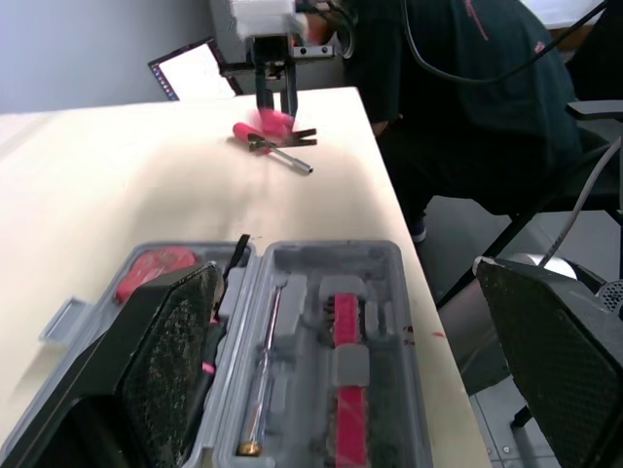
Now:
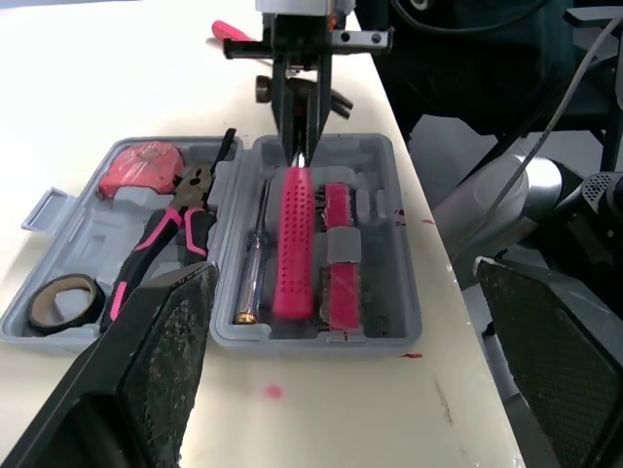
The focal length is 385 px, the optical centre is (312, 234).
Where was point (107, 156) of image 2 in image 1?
[127, 260]
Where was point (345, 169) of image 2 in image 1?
[354, 278]
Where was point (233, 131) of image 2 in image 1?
[246, 237]
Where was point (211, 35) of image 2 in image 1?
[232, 135]
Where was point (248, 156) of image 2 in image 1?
[261, 262]
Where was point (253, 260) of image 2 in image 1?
[260, 379]
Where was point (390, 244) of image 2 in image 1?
[399, 363]
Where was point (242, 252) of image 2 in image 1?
[250, 369]
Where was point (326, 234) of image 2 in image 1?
[334, 352]
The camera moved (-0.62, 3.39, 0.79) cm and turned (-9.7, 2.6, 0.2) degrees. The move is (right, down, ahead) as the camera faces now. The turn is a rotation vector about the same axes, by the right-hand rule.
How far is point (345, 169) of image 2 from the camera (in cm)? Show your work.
In image 1: (354, 278)
Lens distortion: small
With the camera's turn undone = (354, 278) rotated by (9.7, -2.6, -0.2) degrees = (336, 212)
Parallax in y = 212 − 169 = 43 px
Pixels from centre = 212 − 234 = -22 px
Depth = (focal length × move down − pixels from centre × move ahead) / parallax = (385 × 3.39 − (-22) × 0.79) / 43 = (1305.15 − (-17.38)) / 43 = 1322.53 / 43 = 30.8 cm
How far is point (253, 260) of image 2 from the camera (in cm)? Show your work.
In image 1: (260, 379)
Lens distortion: small
With the camera's turn undone = (260, 379) rotated by (9.7, -2.6, -0.2) degrees = (245, 309)
Parallax in y = 309 − 260 = 49 px
Pixels from centre = 309 − 234 = 75 px
Depth = (focal length × move down − pixels from centre × move ahead) / parallax = (385 × 3.39 − 75 × 0.79) / 49 = (1305.15 − 59.25) / 49 = 1245.9 / 49 = 25.4 cm
